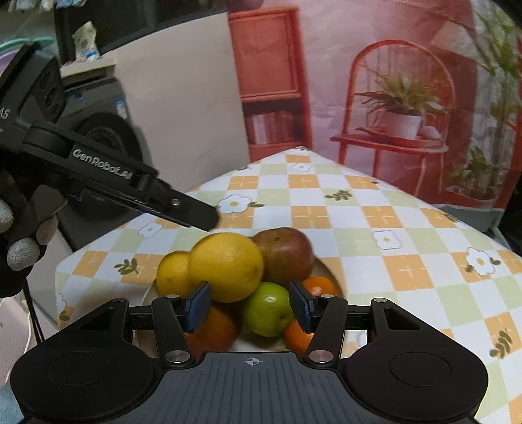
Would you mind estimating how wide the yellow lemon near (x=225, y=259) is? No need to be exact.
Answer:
Best guess: 6 cm.
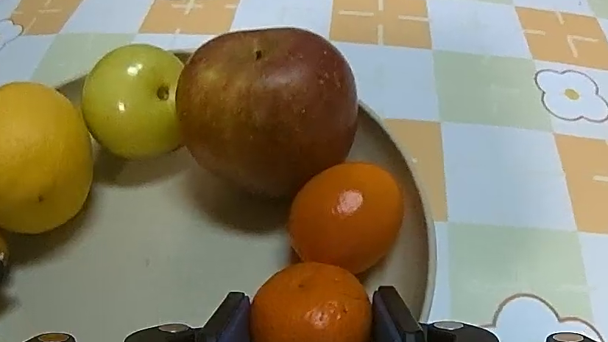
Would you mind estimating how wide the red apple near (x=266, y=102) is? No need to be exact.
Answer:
Best guess: 6 cm.
